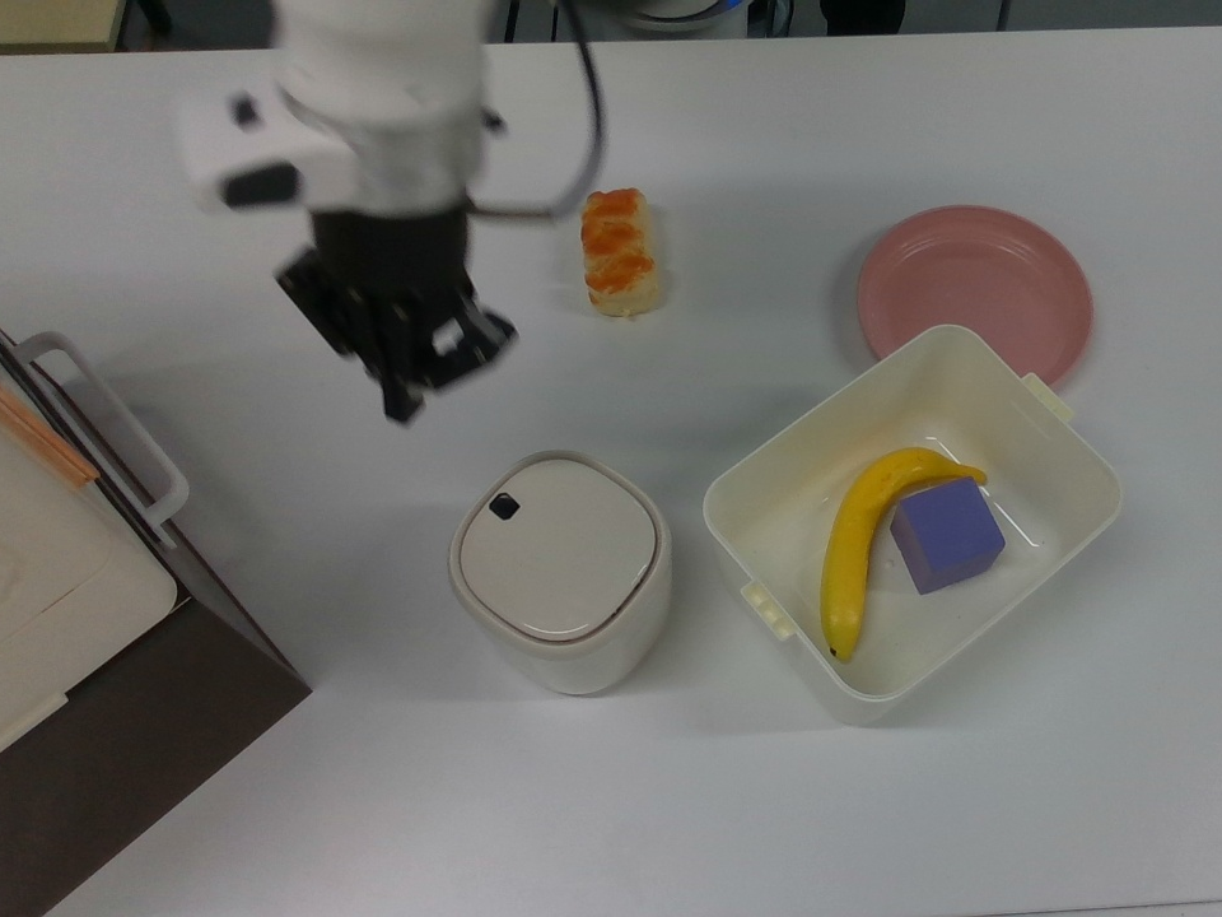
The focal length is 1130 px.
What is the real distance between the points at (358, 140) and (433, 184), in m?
0.04
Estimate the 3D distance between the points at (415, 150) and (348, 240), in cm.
6.7
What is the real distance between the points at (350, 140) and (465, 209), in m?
0.08
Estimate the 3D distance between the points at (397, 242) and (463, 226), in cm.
3.8
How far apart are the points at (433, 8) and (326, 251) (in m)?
0.15
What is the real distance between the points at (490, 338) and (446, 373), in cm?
3.6
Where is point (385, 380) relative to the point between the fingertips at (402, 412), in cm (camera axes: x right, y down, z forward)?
0.1, -1.6, -3.4
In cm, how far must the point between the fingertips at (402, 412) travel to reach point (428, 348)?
5.6
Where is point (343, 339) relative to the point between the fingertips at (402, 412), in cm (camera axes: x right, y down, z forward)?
-1.7, -3.7, -5.0
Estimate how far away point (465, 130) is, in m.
0.49
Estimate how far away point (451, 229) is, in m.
0.53
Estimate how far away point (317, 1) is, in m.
0.42
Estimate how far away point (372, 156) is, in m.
0.47
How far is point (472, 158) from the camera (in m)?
0.51
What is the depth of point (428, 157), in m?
0.48
